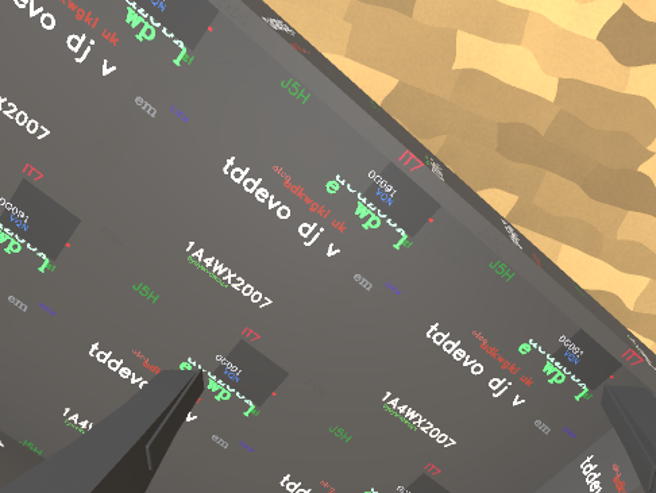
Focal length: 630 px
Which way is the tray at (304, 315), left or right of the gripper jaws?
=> left
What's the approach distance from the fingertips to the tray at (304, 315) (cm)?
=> about 7.6 cm
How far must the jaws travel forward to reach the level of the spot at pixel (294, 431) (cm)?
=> about 7.7 cm
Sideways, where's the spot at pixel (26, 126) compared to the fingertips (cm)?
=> left 10.8 cm
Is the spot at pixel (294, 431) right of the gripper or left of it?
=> left
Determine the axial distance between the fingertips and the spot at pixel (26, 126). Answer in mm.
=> about 75 mm
